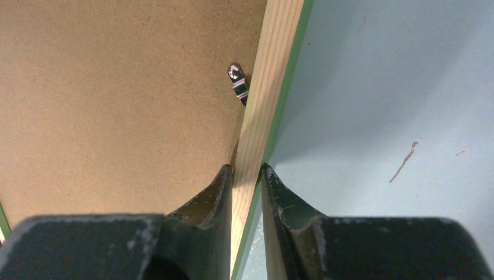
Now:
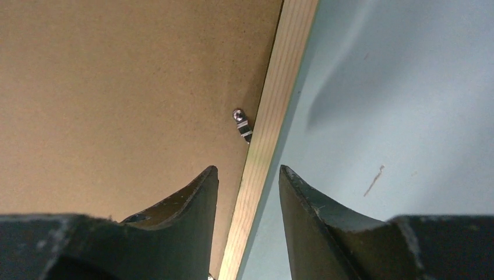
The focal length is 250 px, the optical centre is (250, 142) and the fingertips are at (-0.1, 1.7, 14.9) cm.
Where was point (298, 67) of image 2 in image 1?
[305, 3]
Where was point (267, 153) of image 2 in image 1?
[265, 119]
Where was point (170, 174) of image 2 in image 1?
[162, 148]
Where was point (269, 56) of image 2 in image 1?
out of view
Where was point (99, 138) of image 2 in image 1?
[91, 105]
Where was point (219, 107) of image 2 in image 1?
[213, 62]
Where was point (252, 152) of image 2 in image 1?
[248, 118]
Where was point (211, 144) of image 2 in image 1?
[204, 109]
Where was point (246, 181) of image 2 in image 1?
[242, 156]
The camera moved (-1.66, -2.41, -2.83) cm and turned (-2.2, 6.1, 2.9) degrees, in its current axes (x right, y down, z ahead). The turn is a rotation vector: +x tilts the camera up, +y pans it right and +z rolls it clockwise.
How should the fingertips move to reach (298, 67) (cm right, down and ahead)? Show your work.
Same point in image 1: (305, 3)
Lens distortion: small
Without the rotation = (305, 3) rotated by (2.2, -6.1, -2.9) degrees = (271, -9)
Disparity in y = -9 − 67 = -76 px
Pixels from centre = -9 − 142 = -151 px
Depth = (focal length × move down − pixels from centre × move ahead) ÷ disparity = (250 × (-2.41) − (-151) × (-2.83)) ÷ (-76) = (-602.5 − 427.33) ÷ (-76) = -1029.83 ÷ (-76) = 13.6 cm
Right of the camera = (x − centre x) × depth ÷ focal length = (298 − 250) × 13.6 ÷ 250 = 2.6 cm
Down from the camera = (y − centre y) × depth ÷ focal length = (67 − 142) × 13.6 ÷ 250 = -4.1 cm
Offset = (right, down, depth) − fingertips = (2.6, -4.1, 13.6) − (-0.1, 1.7, 14.9) = (2.7, -5.8, -1.3) cm
Would closing now pinch that exact spot? no
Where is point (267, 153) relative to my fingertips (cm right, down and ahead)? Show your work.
Same point in image 1: (265, 119)
Lens distortion: small
Without the rotation = (265, 119) rotated by (2.2, -6.1, -2.9) degrees = (237, 109)
Disparity in y = 109 − 153 = -44 px
Pixels from centre = 109 − 142 = -33 px
Depth = (focal length × move down − pixels from centre × move ahead) ÷ disparity = (250 × (-2.41) − (-33) × (-2.83)) ÷ (-44) = (-602.5 − 93.39) ÷ (-44) = -695.89 ÷ (-44) = 15.8 cm
Right of the camera = (x − centre x) × depth ÷ focal length = (267 − 250) × 15.8 ÷ 250 = 1.1 cm
Down from the camera = (y − centre y) × depth ÷ focal length = (153 − 142) × 15.8 ÷ 250 = 0.7 cm
Offset = (right, down, depth) − fingertips = (1.1, 0.7, 15.8) − (-0.1, 1.7, 14.9) = (1.2, -1.0, 0.9) cm
Would closing now pinch that exact spot? maybe
